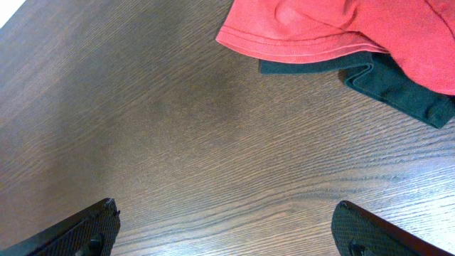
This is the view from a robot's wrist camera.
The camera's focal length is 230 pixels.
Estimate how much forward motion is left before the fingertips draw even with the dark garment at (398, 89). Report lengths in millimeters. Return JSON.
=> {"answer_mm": 108}
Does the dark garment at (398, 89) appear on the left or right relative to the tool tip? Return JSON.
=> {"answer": "right"}
